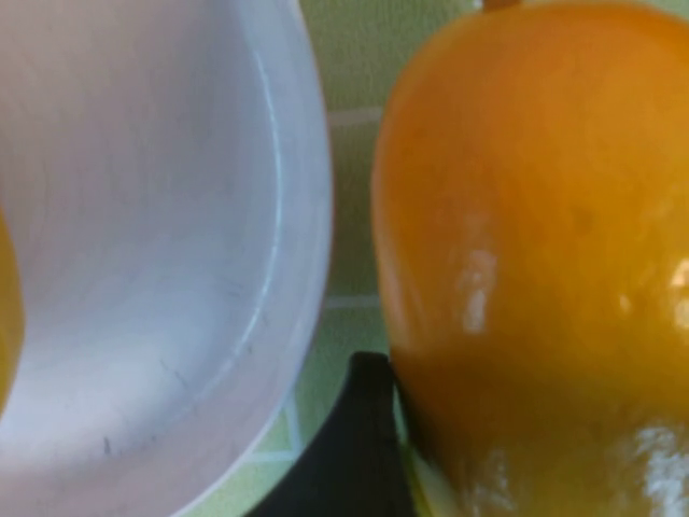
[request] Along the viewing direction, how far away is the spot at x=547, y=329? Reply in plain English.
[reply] Along the camera's viewing axis, the spot at x=547, y=329 is 3.1 in out.
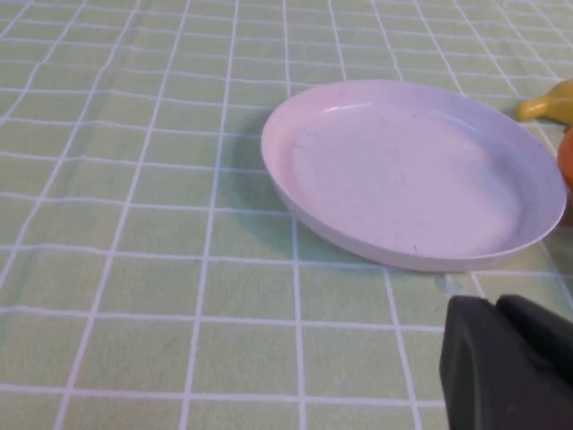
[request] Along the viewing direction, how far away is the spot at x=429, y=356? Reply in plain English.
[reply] Along the camera's viewing axis, the spot at x=429, y=356 is 10.1 in out.
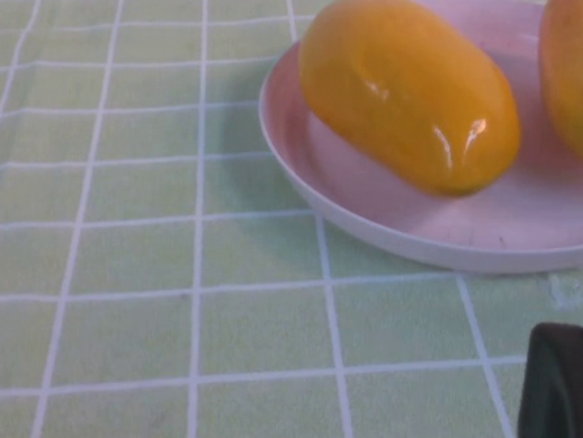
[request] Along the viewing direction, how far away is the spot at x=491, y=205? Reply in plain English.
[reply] Along the camera's viewing axis, the spot at x=491, y=205 is 12.6 in out.
